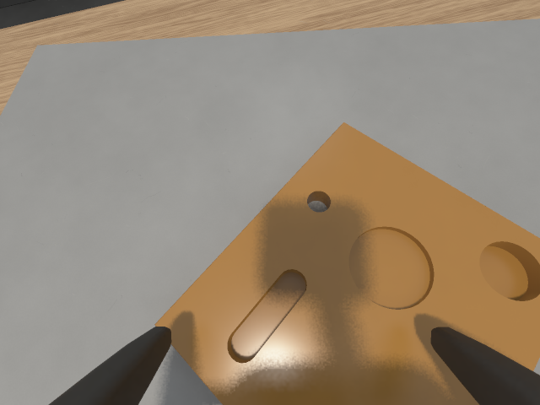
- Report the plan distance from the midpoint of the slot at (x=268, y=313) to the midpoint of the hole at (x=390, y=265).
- 7 centimetres
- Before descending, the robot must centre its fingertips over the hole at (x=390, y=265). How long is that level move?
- 6 centimetres
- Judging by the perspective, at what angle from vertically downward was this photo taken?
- 24°
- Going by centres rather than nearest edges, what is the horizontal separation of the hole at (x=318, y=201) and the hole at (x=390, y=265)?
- 5 centimetres
